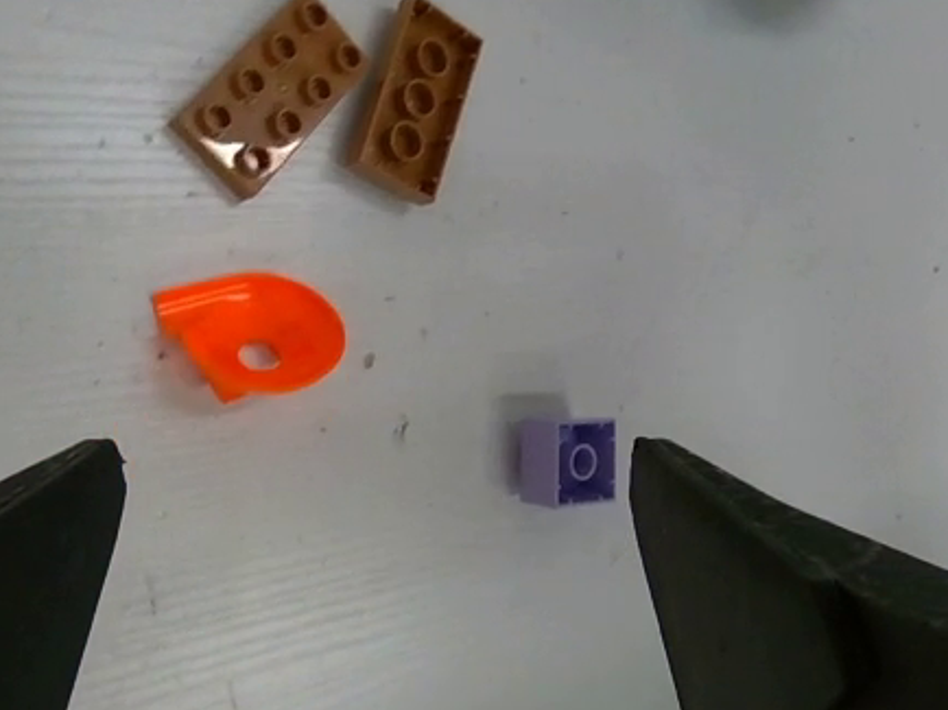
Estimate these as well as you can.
Based on the image, should the gripper go right or left to steer clear of the purple brick @ <564, 455>?
[A] left
[B] right
[A]
fingertips short of the purple brick @ <564, 455> after moving the gripper 0.05 m forward?
[A] Yes
[B] No
[A]
